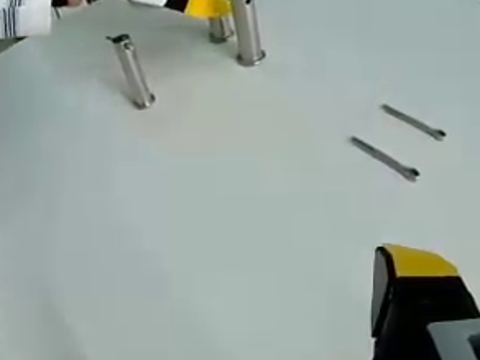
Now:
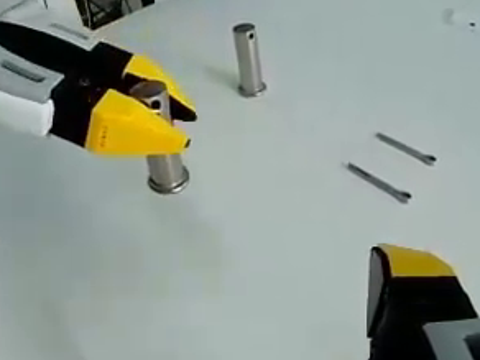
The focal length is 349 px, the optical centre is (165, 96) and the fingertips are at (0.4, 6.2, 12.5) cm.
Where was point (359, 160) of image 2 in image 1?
[363, 133]
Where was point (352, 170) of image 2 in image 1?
[356, 144]
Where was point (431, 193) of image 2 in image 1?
[439, 169]
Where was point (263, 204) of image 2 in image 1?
[263, 179]
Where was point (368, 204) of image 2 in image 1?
[374, 182]
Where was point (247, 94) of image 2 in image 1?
[245, 63]
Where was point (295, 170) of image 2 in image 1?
[295, 143]
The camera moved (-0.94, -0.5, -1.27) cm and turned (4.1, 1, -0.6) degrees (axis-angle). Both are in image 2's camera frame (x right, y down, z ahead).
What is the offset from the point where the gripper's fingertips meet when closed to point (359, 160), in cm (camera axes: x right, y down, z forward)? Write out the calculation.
Same point in image 1: (363, 133)
Lens distortion: too large to triangulate
Estimated depth ≈ 21.6 cm
Right of the camera ≈ 13.6 cm
Down from the camera ≈ 4.5 cm
Offset = (right, down, depth) - fingertips = (13.6, 4.5, 21.6) - (0.4, 6.2, 12.5) = (13.2, -1.7, 9.1) cm
Between the fingers? no
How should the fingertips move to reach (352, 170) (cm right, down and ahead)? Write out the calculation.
Same point in image 1: (356, 144)
Lens distortion: too large to triangulate
Estimated depth ≈ 21.1 cm
Right of the camera ≈ 12.8 cm
Down from the camera ≈ 5.0 cm
Offset = (right, down, depth) - fingertips = (12.8, 5.0, 21.1) - (0.4, 6.2, 12.5) = (12.4, -1.2, 8.6) cm
Between the fingers? no
